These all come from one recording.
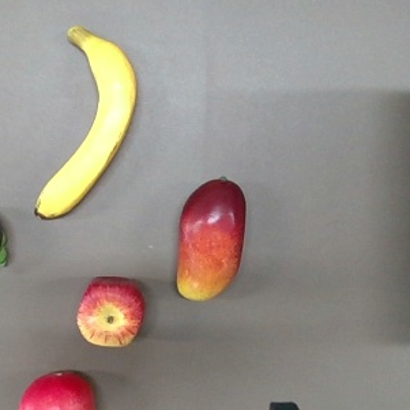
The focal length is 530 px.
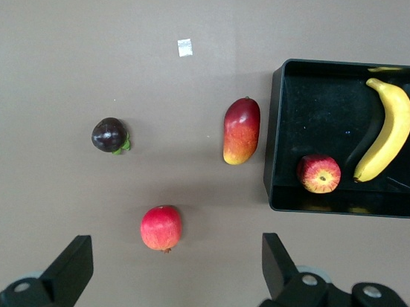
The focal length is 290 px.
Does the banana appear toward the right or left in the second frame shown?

right

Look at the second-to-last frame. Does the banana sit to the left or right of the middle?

left

